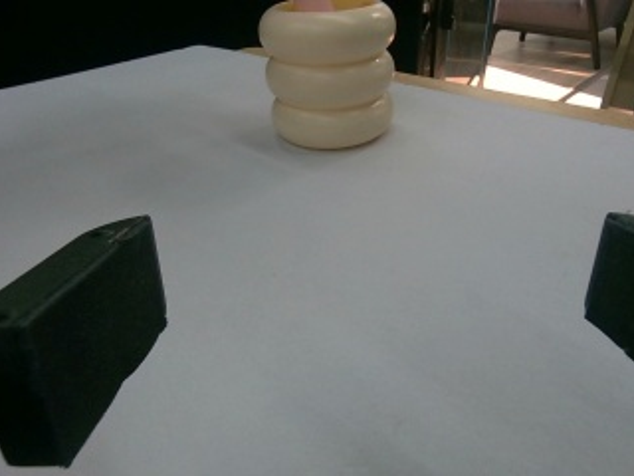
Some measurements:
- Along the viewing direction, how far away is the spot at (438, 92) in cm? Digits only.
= 44.5
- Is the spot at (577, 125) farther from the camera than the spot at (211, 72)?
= Nope
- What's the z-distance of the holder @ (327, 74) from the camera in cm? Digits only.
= 31.1
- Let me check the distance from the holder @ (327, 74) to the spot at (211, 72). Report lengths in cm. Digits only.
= 30.8
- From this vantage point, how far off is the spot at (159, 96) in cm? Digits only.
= 49.7
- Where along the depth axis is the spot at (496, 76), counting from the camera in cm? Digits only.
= 284.7
